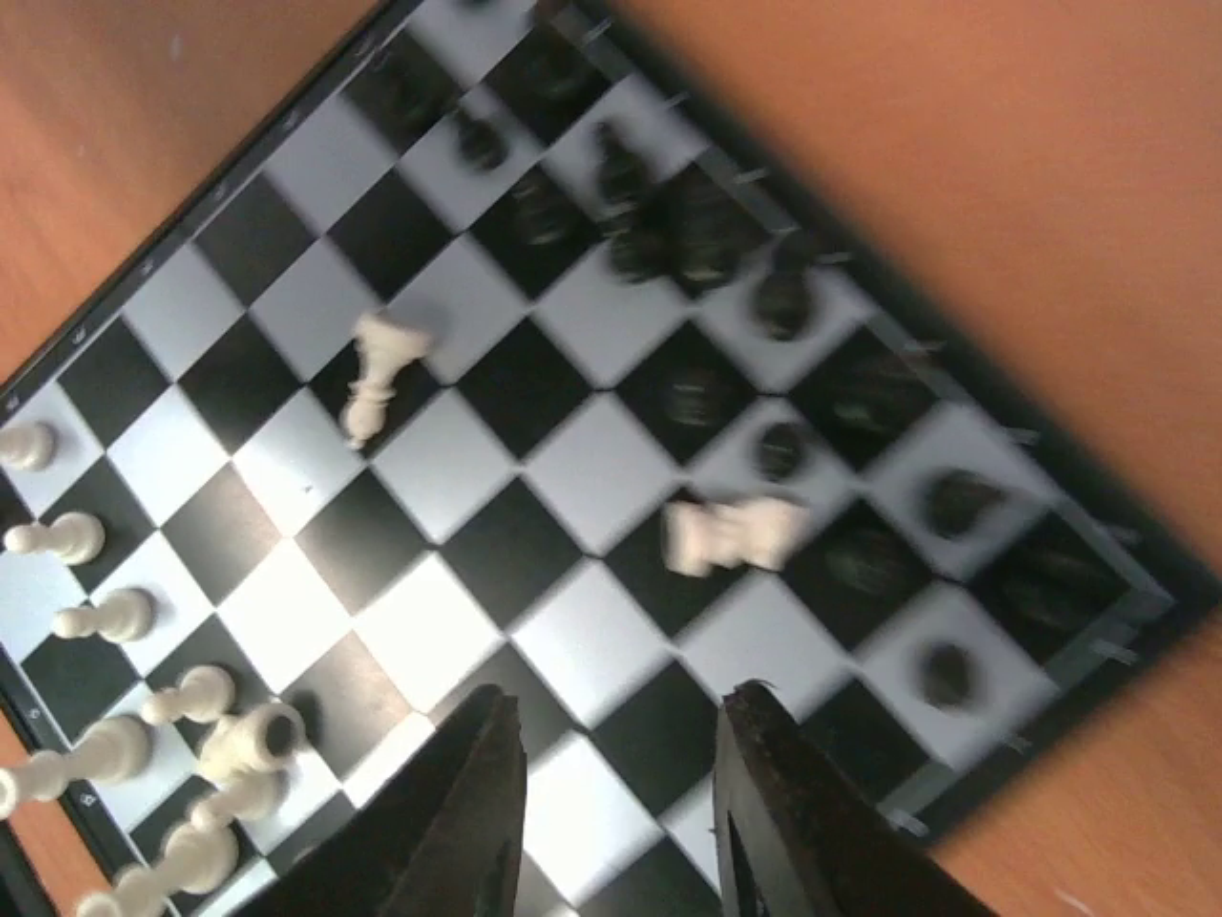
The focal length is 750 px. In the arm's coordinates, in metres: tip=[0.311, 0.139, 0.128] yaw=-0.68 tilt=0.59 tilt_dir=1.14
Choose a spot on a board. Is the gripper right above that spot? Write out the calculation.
Board: at (434, 562)
Spot straight below the gripper: (686, 633)
Gap right in the picture ≈ -0.069 m
Gap up in the picture ≈ 0.017 m
Picture right, in the arm's axes = (cos(yaw), sin(yaw)) = (cos(-0.68), sin(-0.68)) = (0.778, -0.629)
Picture up, in the arm's axes = (-sin(yaw), cos(yaw)) = (0.629, 0.778)
Move = gap right × picture right + gap up × picture up = -0.069 × (0.778, -0.629) + 0.017 × (0.629, 0.778) = (-0.043, 0.057) m
New position = tip + move = (0.311, 0.139) + (-0.043, 0.057) = (0.268, 0.196) m
Length of the move = √((-0.043)² + 0.057²) = 0.071 m
Lined up (within 0.02 m)? 0.071 ≥ 0.02, so no
